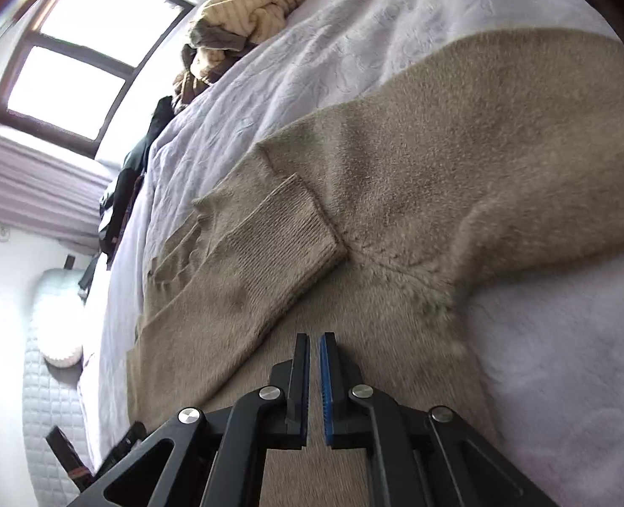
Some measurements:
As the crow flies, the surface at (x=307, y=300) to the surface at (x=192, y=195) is 227 millimeters.
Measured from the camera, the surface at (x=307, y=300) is 138 millimeters away.
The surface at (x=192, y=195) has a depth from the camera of 286 millimeters.
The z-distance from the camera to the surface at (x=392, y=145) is 127 millimeters.
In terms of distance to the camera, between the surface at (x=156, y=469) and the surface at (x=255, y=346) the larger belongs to the surface at (x=255, y=346).
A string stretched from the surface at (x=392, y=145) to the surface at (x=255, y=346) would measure 142 millimeters.
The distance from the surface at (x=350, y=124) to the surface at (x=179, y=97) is 842 millimeters.
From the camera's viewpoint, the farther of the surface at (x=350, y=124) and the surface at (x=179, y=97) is the surface at (x=179, y=97).
